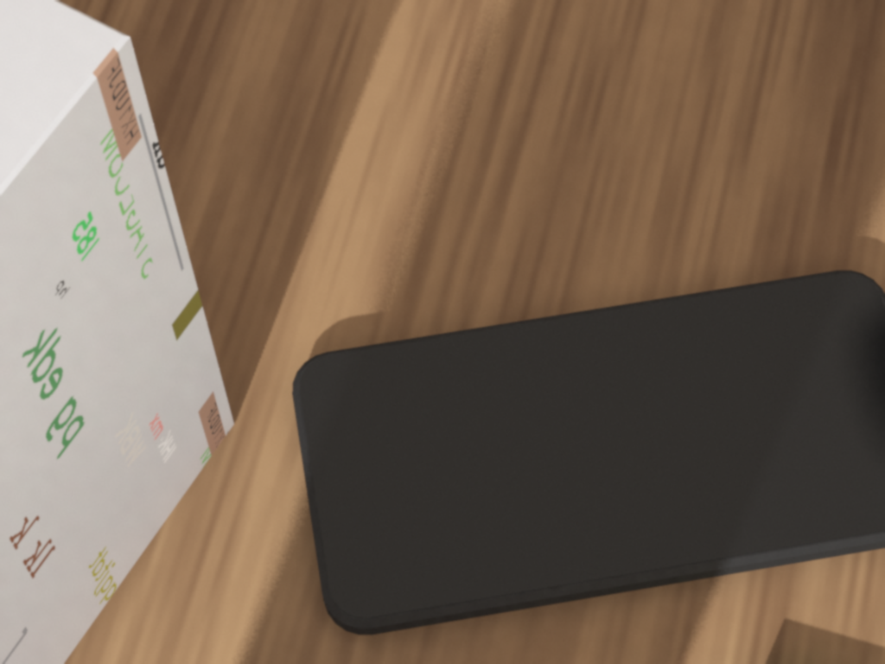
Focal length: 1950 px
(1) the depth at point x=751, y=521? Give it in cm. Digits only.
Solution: 46.5
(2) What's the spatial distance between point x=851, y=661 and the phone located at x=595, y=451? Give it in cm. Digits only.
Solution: 7.8
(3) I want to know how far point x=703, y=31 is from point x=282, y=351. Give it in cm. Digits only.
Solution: 15.1
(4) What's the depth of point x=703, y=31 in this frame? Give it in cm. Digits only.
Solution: 54.2
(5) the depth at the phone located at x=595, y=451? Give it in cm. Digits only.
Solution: 47.4
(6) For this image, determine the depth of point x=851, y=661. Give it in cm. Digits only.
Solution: 45.8
